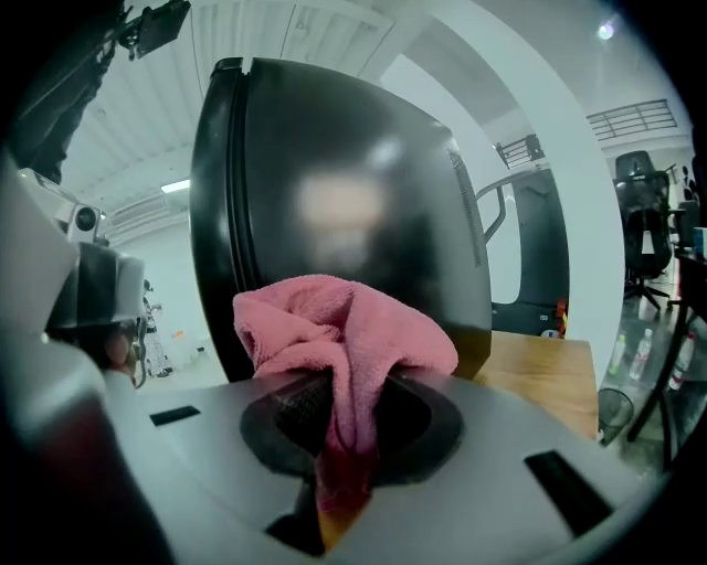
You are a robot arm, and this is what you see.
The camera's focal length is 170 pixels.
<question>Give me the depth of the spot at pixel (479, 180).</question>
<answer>about 1.539 metres</answer>
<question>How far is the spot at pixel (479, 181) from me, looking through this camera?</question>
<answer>about 1.533 metres</answer>
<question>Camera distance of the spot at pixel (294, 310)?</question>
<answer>about 0.107 metres</answer>
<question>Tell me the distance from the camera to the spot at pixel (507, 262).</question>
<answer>about 0.857 metres</answer>
